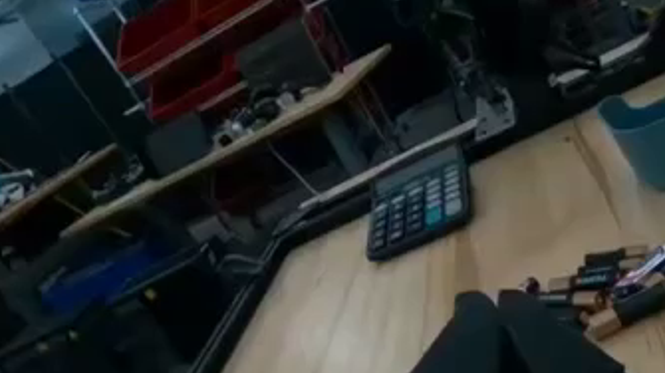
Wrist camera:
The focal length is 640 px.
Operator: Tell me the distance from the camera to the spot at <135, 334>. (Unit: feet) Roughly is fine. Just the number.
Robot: 9
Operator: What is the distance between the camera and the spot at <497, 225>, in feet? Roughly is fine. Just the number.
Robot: 2
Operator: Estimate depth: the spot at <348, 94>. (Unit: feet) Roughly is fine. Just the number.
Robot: 9
